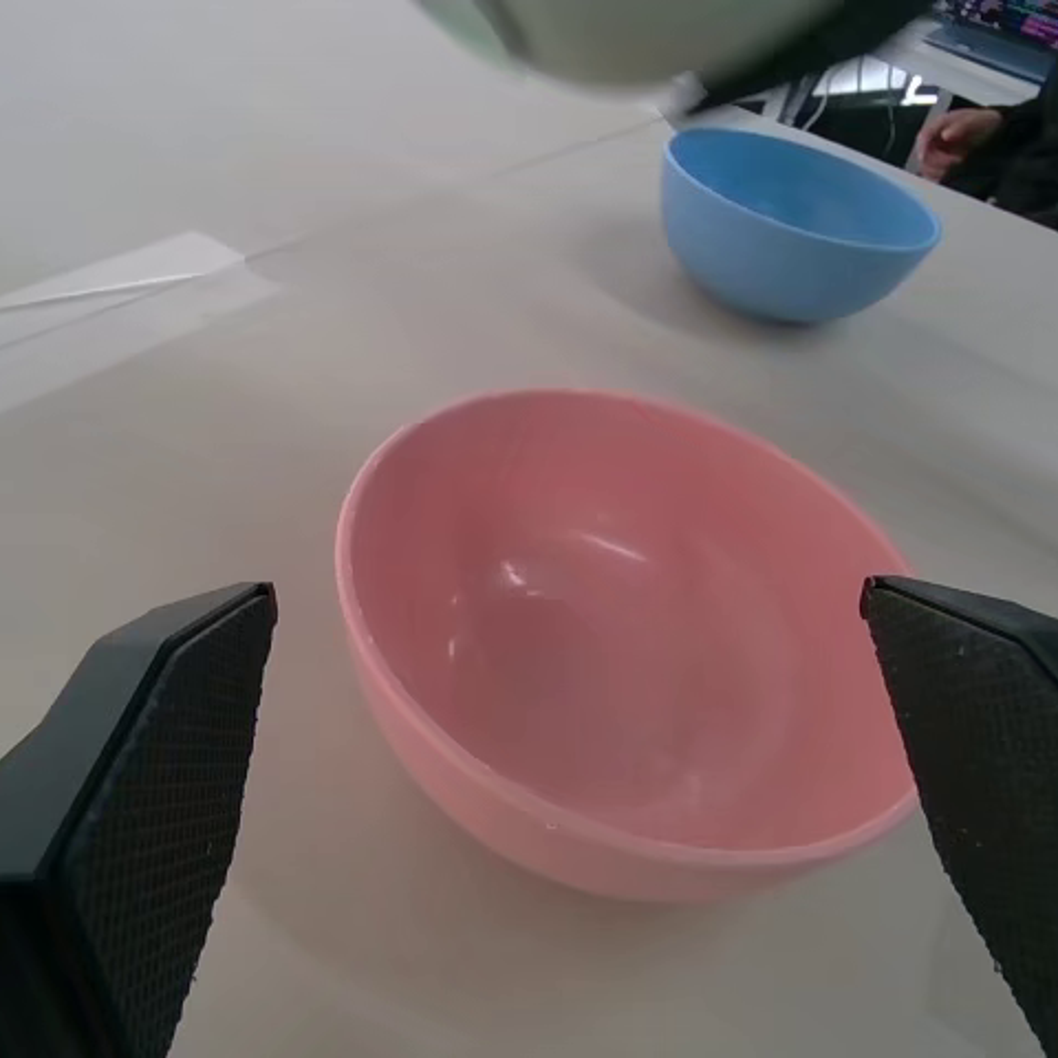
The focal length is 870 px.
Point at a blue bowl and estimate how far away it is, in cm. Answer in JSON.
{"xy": [787, 230], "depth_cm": 35.0}
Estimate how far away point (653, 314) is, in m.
0.399
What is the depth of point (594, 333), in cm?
37.7
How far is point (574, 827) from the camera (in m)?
0.135
